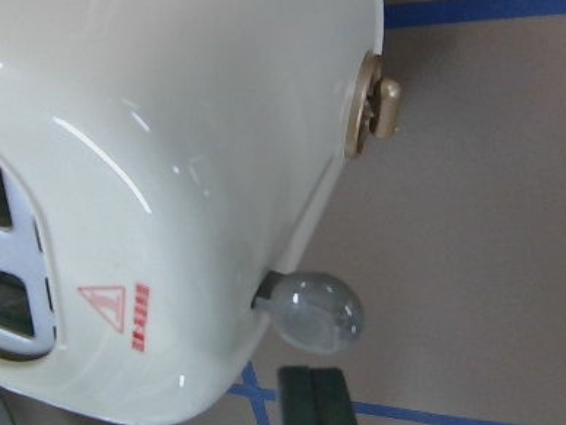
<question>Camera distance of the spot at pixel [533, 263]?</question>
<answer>31.6 cm</answer>
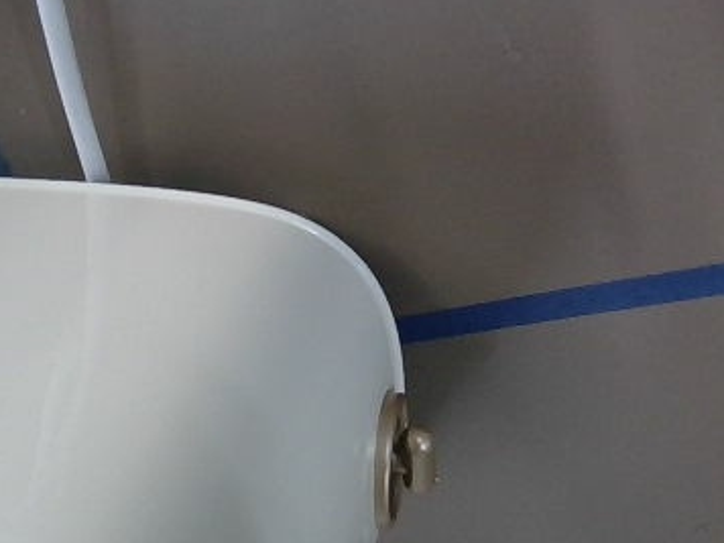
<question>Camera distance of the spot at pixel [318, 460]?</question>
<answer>22.0 cm</answer>
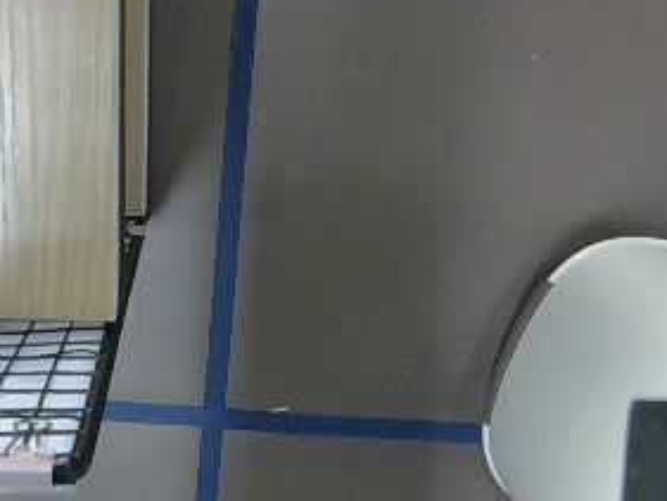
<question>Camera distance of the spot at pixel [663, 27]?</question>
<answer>48.9 cm</answer>
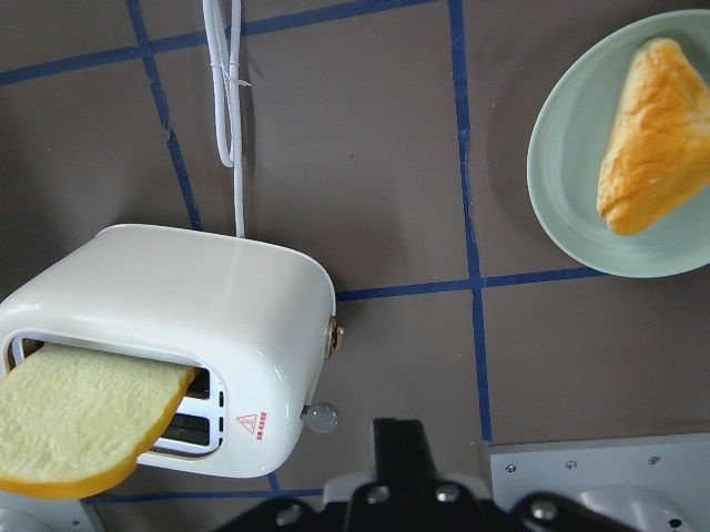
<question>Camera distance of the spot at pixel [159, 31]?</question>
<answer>40.4 cm</answer>
